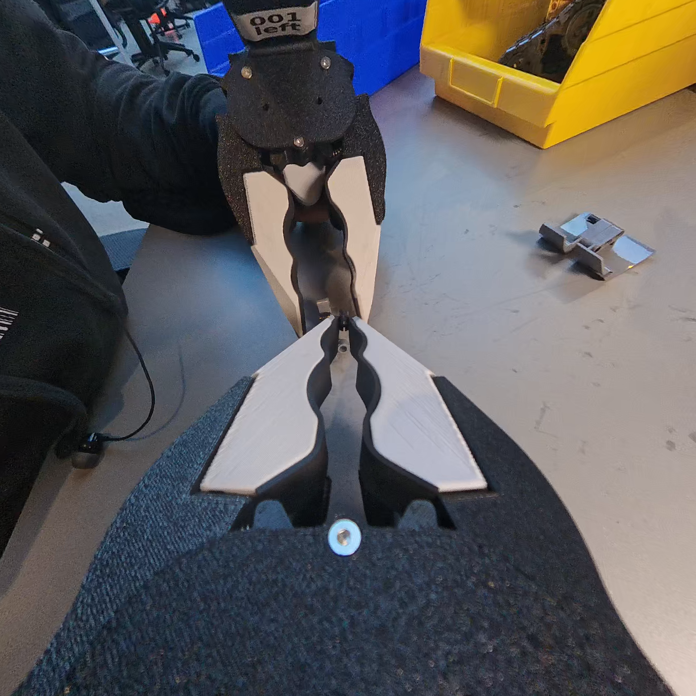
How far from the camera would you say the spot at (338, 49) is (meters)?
0.334 meters
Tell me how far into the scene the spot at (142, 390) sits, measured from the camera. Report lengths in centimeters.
21.0 centimeters
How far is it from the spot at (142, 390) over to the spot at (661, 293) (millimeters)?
352 millimeters
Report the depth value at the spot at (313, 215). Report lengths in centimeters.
22.9 centimeters
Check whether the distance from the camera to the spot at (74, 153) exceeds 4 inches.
yes
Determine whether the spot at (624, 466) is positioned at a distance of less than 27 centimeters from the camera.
yes
